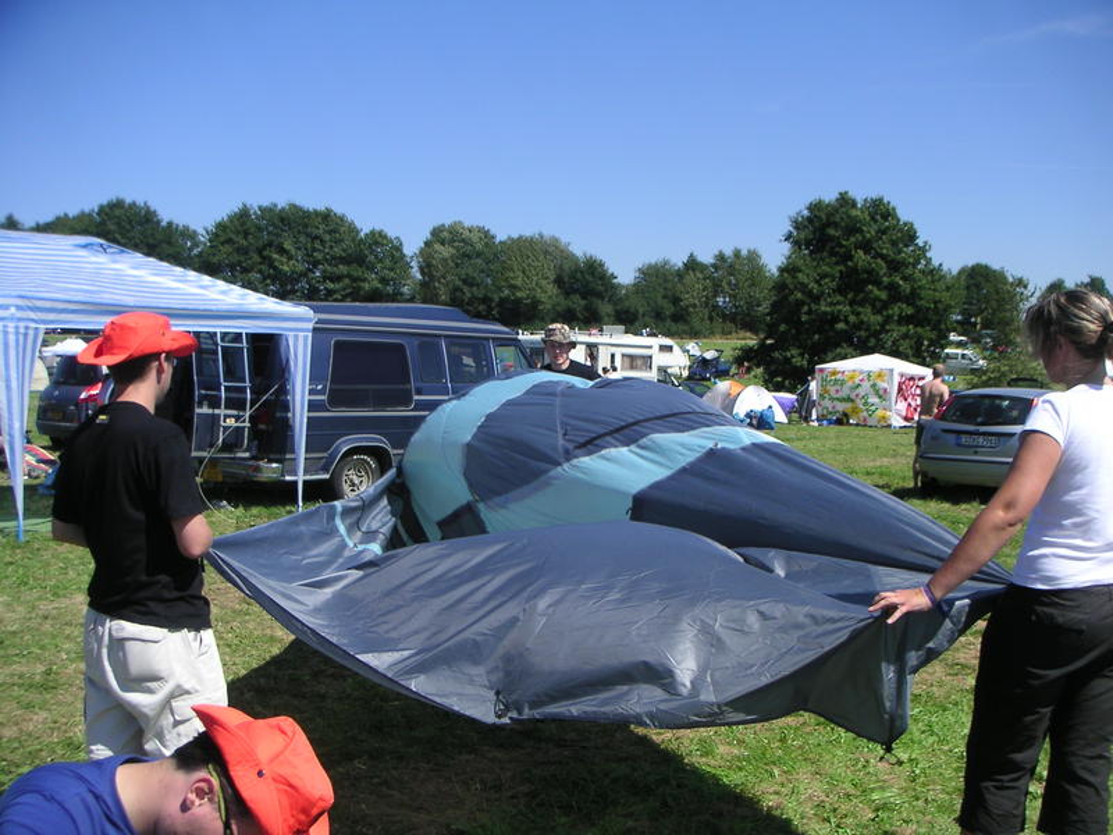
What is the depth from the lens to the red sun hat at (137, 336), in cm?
360.0
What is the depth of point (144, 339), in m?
3.52
